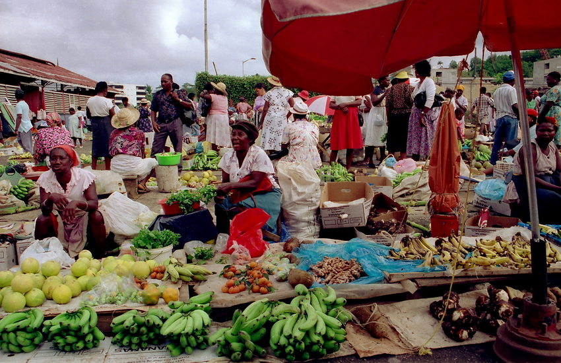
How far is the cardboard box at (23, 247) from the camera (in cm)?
437.9
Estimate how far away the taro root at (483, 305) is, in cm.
340.2
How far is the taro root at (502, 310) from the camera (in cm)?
321.7
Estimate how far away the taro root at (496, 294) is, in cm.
340.2
